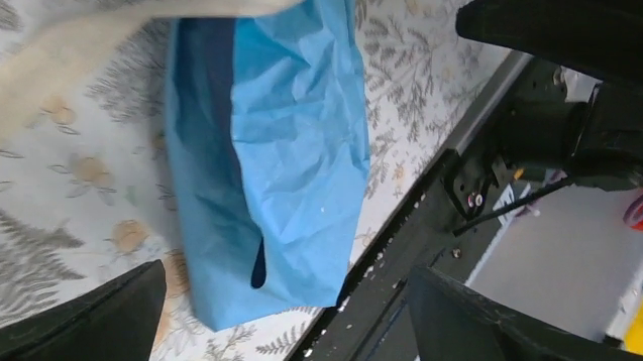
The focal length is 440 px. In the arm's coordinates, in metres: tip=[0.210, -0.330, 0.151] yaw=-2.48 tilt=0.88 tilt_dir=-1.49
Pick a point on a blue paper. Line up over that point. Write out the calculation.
Blue paper: at (264, 91)
Going straight down, the gripper lands at: (164, 221)
Offset right in the picture ≈ 0.036 m
Offset up in the picture ≈ 0.072 m
Picture right, in the arm's axes = (cos(yaw), sin(yaw)) = (cos(-2.48), sin(-2.48)) = (-0.789, -0.614)
Picture up, in the arm's axes = (-sin(yaw), cos(yaw)) = (0.614, -0.789)
Move = offset right * picture right + offset up * picture up = 0.036 * (-0.789, -0.614) + 0.072 * (0.614, -0.789) = (0.016, -0.079) m
New position = tip + move = (0.210, -0.330) + (0.016, -0.079) = (0.226, -0.409) m
Length of the move = sqrt(0.016^2 + (-0.079)^2) = 0.081 m
Lined up to begin with (within 0.02 m)? 0.081 >= 0.02, so no
